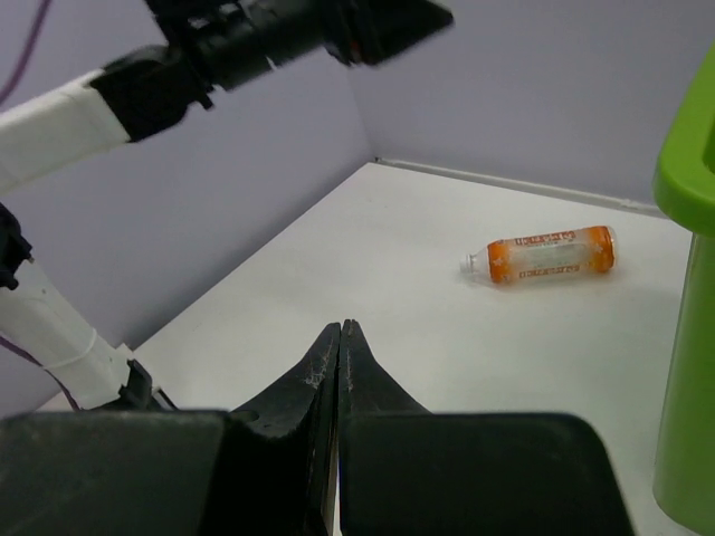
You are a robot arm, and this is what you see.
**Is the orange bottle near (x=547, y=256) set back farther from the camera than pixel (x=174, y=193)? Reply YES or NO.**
NO

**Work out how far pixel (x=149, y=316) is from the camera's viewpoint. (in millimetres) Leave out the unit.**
885

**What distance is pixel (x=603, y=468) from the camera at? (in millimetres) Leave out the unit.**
32

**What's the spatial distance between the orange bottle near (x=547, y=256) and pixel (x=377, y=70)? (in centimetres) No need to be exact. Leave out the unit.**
58

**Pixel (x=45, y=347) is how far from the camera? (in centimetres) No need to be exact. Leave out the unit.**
47

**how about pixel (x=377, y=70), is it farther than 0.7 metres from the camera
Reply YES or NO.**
YES

